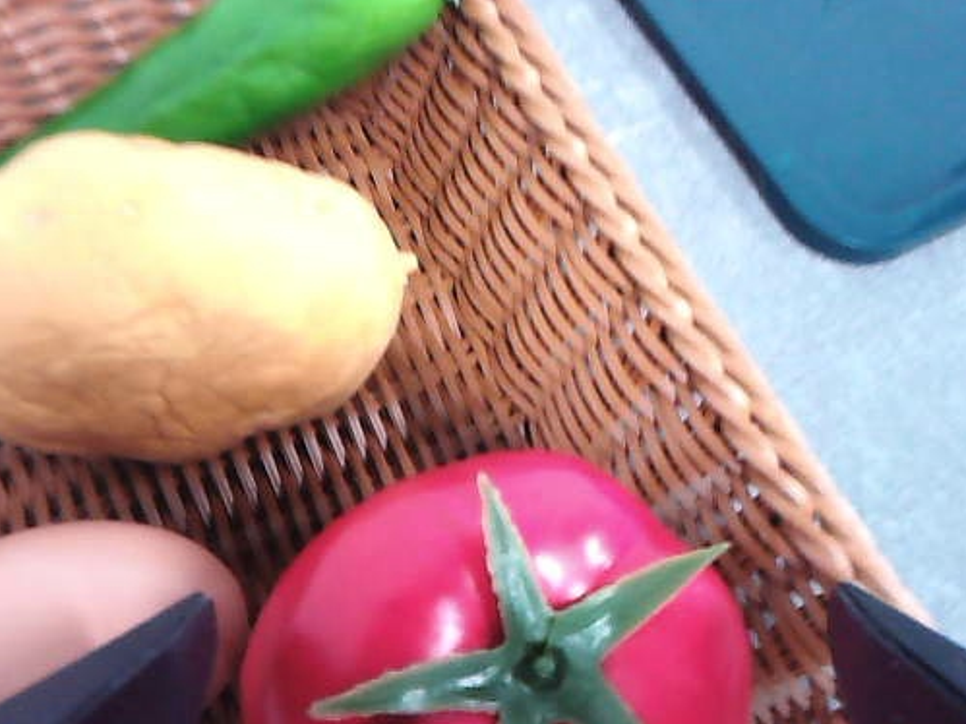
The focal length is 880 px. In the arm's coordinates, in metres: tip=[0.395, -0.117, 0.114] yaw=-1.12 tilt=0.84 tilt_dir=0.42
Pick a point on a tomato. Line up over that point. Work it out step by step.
Tomato: pixel (502, 663)
Going straight down, the gripper lands at: (531, 624)
Error right in the picture ≈ -0.004 m
Error up in the picture ≈ -0.006 m
Picture right, in the arm's axes = (cos(yaw), sin(yaw)) = (cos(-1.12), sin(-1.12)) = (0.436, -0.900)
Picture up, in the arm's axes = (-sin(yaw), cos(yaw)) = (0.900, 0.436)
Move = error right × picture right + error up × picture up = -0.004 × (0.436, -0.900) + (-0.006) × (0.900, 0.436) = (-0.007, 0.001) m
New position = tip + move = (0.395, -0.117) + (-0.007, 0.001) = (0.388, -0.116) m
Distance to move = √((-0.007)² + 0.001²) = 0.007 m
Lined up before moving (within 0.02 m)? 0.007 < 0.02, so yes
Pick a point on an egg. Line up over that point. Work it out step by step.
Egg: pixel (37, 604)
Going straight down, the gripper lands at: (531, 624)
Error right in the picture ≈ -0.085 m
Error up in the picture ≈ 0.010 m
Picture right, in the arm's axes = (cos(yaw), sin(yaw)) = (cos(-1.12), sin(-1.12)) = (0.436, -0.900)
Picture up, in the arm's axes = (-sin(yaw), cos(yaw)) = (0.900, 0.436)
Move = error right × picture right + error up × picture up = -0.085 × (0.436, -0.900) + 0.010 × (0.900, 0.436) = (-0.028, 0.081) m
New position = tip + move = (0.395, -0.117) + (-0.028, 0.081) = (0.367, -0.036) m
Distance to move = √((-0.028)² + 0.081²) = 0.086 m
Lined up before moving (within 0.02 m)? 0.086 ≥ 0.02, so no
